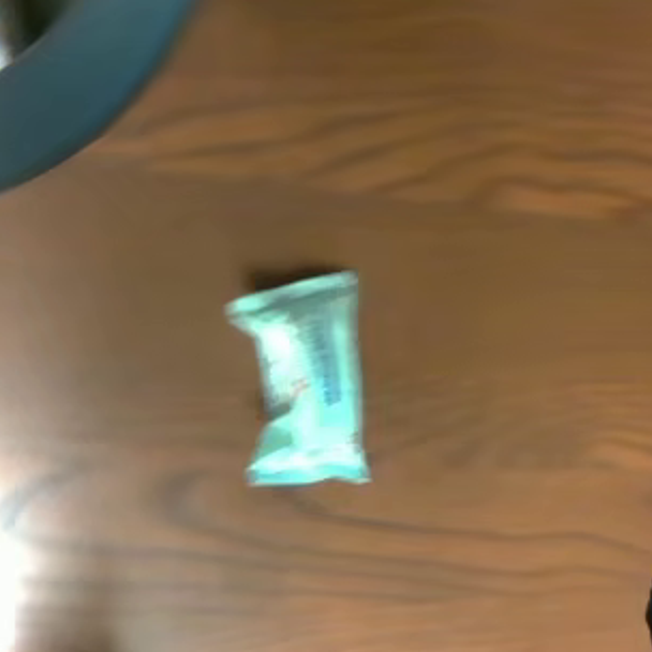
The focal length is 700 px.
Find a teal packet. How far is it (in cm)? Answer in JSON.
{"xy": [297, 318], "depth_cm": 39.7}
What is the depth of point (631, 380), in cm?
51.3
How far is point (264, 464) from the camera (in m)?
0.400
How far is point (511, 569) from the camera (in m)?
0.505
